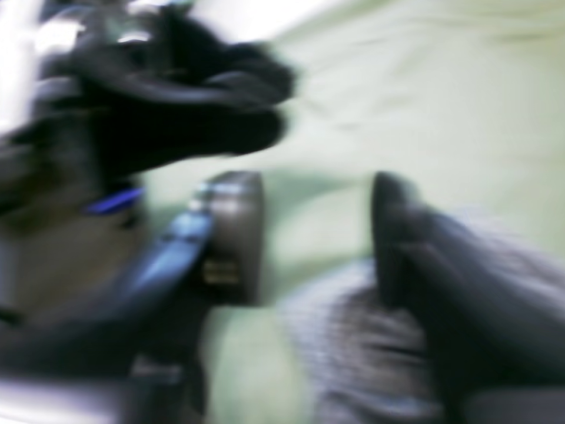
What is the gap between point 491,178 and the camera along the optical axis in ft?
0.862

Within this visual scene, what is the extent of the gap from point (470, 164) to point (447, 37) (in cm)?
18.6

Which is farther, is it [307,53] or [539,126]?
[307,53]

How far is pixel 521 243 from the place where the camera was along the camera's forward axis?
0.735 ft

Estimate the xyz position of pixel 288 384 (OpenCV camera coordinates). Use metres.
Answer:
(0.005, 0.118, 0.221)

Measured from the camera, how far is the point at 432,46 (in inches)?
14.35

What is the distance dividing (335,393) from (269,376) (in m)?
0.048

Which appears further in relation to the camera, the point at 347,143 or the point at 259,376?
the point at 347,143

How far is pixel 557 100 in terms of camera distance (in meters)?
0.277

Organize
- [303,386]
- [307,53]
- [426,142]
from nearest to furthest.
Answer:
[303,386] → [426,142] → [307,53]

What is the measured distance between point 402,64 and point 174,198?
301 mm

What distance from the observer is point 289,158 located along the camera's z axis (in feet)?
1.138

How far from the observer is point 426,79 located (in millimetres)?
344

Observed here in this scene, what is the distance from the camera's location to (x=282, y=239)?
0.294 metres

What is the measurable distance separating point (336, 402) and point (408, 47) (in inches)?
15.05

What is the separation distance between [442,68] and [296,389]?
35.3cm

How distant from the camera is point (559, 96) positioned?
0.914 feet

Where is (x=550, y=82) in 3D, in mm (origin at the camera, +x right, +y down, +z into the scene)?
(263, -127, 290)

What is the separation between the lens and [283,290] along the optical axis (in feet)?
0.861

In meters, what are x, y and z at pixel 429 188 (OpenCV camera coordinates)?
(0.133, -0.021, 0.279)

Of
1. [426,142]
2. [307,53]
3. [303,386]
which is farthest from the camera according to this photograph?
[307,53]

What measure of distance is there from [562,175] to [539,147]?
35mm
